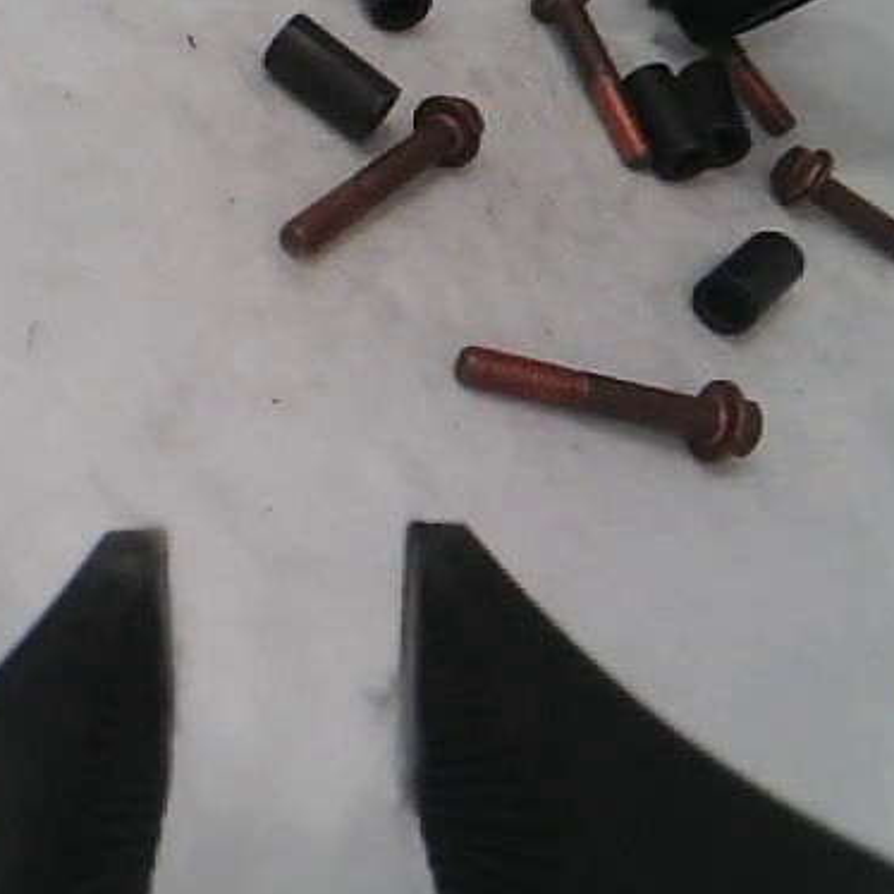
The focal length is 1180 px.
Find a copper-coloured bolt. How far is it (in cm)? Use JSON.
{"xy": [715, 421], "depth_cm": 27.9}
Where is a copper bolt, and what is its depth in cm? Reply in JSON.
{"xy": [758, 94], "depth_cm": 38.8}
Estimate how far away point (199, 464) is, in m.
0.229
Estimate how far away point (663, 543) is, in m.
0.265
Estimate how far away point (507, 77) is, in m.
0.355
